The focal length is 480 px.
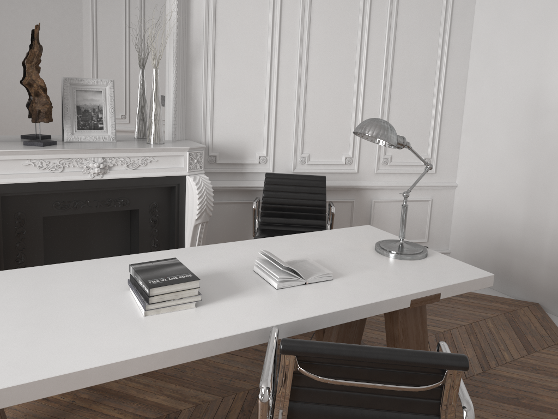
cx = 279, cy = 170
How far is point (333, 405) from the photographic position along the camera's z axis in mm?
1352

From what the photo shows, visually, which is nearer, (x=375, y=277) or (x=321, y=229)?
(x=375, y=277)

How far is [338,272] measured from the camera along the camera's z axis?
2.20 m

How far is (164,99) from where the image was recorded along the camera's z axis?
11.8 feet

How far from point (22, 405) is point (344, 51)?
322cm

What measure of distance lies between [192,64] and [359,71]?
138cm

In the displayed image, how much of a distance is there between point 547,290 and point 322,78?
242 cm

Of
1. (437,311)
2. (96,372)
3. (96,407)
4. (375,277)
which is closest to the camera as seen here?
(96,372)

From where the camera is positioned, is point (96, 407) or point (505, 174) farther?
point (505, 174)

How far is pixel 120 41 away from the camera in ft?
11.1

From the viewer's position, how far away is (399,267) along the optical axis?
2.31m

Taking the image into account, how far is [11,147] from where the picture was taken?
9.45ft

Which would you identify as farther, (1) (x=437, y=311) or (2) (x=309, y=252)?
(1) (x=437, y=311)

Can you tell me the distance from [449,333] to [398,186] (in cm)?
141

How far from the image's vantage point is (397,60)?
410cm

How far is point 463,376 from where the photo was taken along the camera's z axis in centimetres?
274

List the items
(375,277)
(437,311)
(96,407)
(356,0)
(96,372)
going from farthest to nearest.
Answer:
1. (356,0)
2. (437,311)
3. (96,407)
4. (375,277)
5. (96,372)

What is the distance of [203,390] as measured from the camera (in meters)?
2.50

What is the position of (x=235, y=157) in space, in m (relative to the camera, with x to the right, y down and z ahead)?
(-0.35, -0.10, 3.89)

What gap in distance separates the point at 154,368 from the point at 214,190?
2431mm

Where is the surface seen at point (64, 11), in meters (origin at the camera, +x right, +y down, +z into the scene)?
(-1.41, -1.04, 3.17)

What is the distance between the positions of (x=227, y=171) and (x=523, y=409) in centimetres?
250

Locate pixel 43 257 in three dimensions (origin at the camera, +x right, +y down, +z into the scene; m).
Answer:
(-1.52, 0.56, 3.11)
